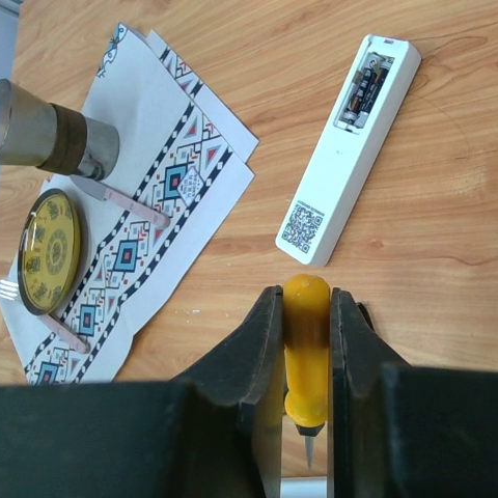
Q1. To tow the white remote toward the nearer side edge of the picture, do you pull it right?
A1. yes

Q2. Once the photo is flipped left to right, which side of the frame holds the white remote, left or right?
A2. left

